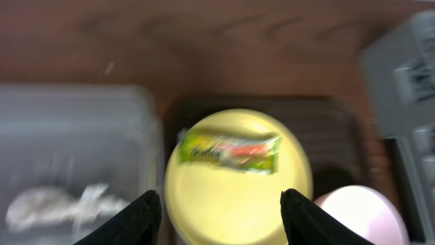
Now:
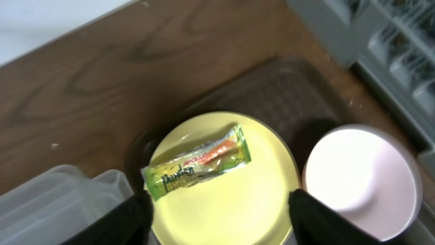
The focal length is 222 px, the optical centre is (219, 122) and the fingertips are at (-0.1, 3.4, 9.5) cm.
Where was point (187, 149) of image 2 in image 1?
[227, 134]
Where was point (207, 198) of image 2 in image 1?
[222, 186]
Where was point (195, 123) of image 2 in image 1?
[243, 116]
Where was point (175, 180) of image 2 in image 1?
[202, 157]
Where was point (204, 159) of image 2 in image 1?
[234, 151]
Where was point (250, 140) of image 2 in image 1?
[281, 156]
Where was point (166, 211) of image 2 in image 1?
[182, 179]
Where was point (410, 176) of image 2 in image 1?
out of view
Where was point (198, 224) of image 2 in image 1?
[204, 204]
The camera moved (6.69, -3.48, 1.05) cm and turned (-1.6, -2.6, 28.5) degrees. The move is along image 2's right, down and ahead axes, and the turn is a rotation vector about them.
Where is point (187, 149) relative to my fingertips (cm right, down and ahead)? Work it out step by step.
Match in image 1: (227, 134)
Lens distortion: small
Without the rotation = (227, 134) rotated by (1.6, 2.6, -28.5) degrees = (240, 120)
Shift in x = 240 - 187 = 53 px
Pixels from centre = 240 - 219 = 21 px
Depth = (focal length * move right - pixels from centre * move ahead) / shift = (222 * 6.69 - 21 * 1.05) / 53 = (1485.18 - 22.05) / 53 = 1463.13 / 53 = 27.6 cm
Right of the camera = (x - centre x) * depth / focal length = (187 - 219) * 27.6 / 222 = -4.0 cm
Down from the camera = (y - centre y) * depth / focal length = (149 - 122) * 27.6 / 222 = 3.4 cm
Offset = (right, down, depth) - fingertips = (-4.0, 3.4, 27.6) - (-0.1, 3.4, 9.5) = (-3.9, 0.0, 18.1) cm
Between the fingers? no
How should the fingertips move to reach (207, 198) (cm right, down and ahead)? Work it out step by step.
Match in image 1: (222, 186)
Lens distortion: small
Without the rotation = (222, 186) rotated by (1.6, 2.6, -28.5) degrees = (260, 168)
Shift in x = 260 - 207 = 53 px
Pixels from centre = 260 - 219 = 41 px
Depth = (focal length * move right - pixels from centre * move ahead) / shift = (222 * 6.69 - 41 * 1.05) / 53 = (1485.18 - 43.05) / 53 = 1442.13 / 53 = 27.2 cm
Right of the camera = (x - centre x) * depth / focal length = (207 - 219) * 27.2 / 222 = -1.5 cm
Down from the camera = (y - centre y) * depth / focal length = (198 - 122) * 27.2 / 222 = 9.3 cm
Offset = (right, down, depth) - fingertips = (-1.5, 9.3, 27.2) - (-0.1, 3.4, 9.5) = (-1.4, 5.9, 17.7) cm
Between the fingers? no
